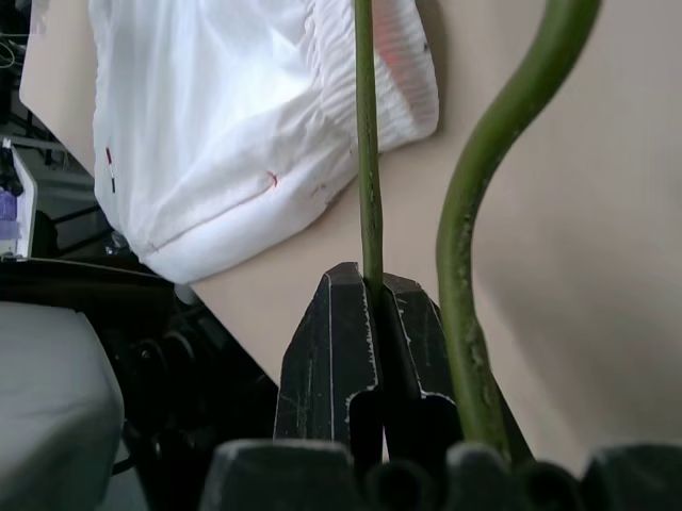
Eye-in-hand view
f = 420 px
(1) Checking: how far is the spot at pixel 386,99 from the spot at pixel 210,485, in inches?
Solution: 5.4 inches
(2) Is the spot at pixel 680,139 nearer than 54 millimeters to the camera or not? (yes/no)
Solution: no
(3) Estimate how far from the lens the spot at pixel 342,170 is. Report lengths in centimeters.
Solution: 18.6 centimeters
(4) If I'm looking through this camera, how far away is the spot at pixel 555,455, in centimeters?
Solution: 13.4 centimeters
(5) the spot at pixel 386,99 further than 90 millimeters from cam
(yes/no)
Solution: yes
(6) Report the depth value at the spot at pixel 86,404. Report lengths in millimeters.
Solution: 278 millimeters
